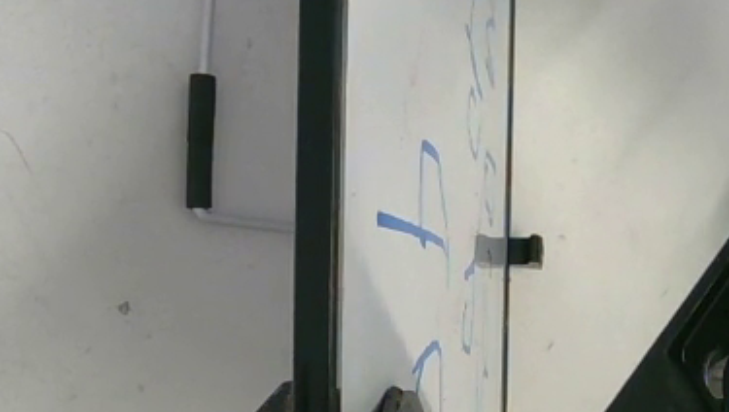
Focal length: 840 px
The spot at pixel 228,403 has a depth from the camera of 33.6 centimetres.
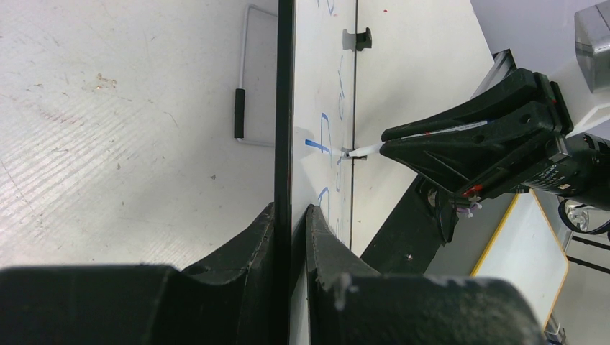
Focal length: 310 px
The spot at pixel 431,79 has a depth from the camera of 51.8 centimetres.
